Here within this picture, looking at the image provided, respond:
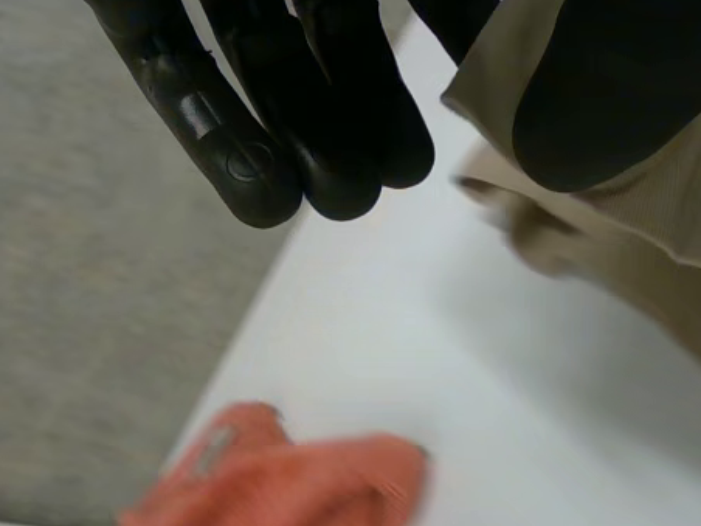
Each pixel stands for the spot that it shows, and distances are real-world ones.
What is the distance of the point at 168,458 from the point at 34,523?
13.4cm

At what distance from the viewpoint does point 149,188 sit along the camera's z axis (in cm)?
60.2

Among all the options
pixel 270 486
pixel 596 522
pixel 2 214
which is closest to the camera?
pixel 596 522

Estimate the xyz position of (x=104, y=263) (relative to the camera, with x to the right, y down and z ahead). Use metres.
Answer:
(-0.234, -0.001, 0.608)

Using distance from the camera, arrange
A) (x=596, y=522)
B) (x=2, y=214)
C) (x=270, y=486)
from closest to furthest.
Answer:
(x=596, y=522) < (x=270, y=486) < (x=2, y=214)

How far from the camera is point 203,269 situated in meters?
0.648

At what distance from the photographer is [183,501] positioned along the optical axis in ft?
1.386

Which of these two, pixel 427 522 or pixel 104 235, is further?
pixel 104 235

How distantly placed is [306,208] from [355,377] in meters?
0.263

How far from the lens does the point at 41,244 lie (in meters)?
0.580

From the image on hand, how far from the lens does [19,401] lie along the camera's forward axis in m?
0.614

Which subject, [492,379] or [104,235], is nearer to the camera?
[492,379]

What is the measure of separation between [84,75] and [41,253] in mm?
167

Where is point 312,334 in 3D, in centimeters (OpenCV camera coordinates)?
(-3.1, 6.0, 52.9)

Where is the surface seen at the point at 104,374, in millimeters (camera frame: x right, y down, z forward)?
(-244, 111, 639)

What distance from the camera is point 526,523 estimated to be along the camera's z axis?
11.18 inches

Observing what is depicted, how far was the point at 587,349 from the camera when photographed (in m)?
0.294

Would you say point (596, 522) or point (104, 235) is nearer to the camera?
point (596, 522)

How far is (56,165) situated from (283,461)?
357 millimetres

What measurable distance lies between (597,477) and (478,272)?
0.149 metres

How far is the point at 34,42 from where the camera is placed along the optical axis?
530mm

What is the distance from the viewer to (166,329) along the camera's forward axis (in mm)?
652

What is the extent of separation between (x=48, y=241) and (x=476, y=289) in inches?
16.16
